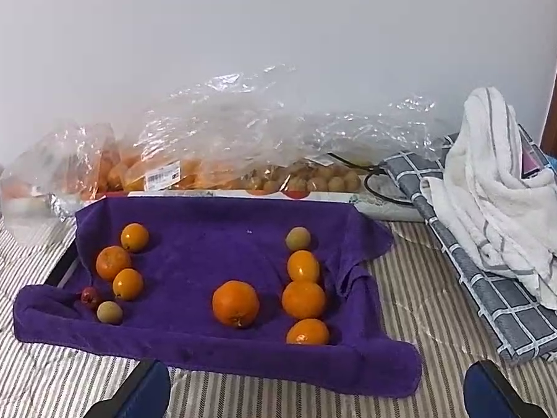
**Should the operator aim the camera further left or right to frame the white towel at 514,225 in the middle?**
right

**To centre the white towel at 514,225, which direction would be counterproductive to pan, right or left?**
left

